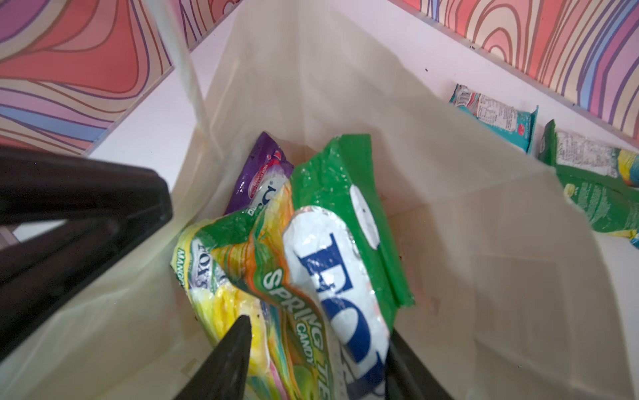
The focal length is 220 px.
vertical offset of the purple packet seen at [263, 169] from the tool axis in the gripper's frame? You'd move 3.5 cm up.
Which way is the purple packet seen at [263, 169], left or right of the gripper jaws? Left for the purple packet seen at [263, 169].
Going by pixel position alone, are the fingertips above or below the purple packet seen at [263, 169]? In the image, the fingertips are below the purple packet seen at [263, 169].
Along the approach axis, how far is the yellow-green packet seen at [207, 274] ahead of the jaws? 3.0 cm.
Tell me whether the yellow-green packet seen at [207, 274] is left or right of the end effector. For the yellow-green packet seen at [207, 274], it's left.
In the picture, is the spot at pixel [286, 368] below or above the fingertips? The spot at pixel [286, 368] appears below the fingertips in the picture.
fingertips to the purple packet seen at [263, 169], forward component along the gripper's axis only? Still 8.8 cm.
